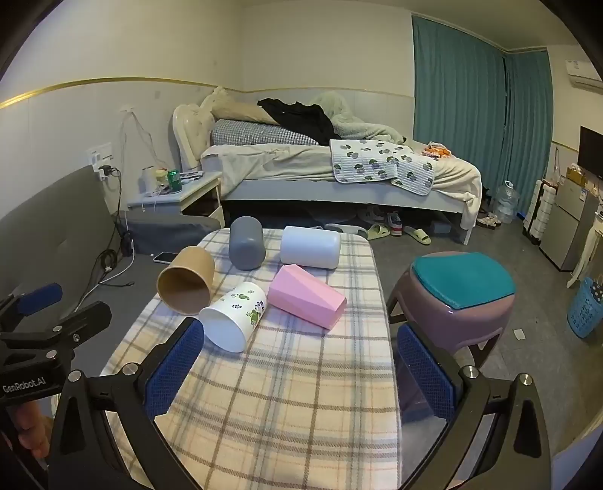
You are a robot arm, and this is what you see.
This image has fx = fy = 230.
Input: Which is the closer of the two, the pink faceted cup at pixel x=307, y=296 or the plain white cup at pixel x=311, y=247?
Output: pink faceted cup
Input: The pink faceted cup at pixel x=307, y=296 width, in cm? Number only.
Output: 6.1
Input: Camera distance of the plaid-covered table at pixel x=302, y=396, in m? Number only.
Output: 0.229
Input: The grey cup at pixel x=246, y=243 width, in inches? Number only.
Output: 2.5
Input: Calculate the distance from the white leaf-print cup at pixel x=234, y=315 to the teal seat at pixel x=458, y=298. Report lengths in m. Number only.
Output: 0.439
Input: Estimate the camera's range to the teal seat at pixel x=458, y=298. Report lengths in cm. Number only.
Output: 40.8
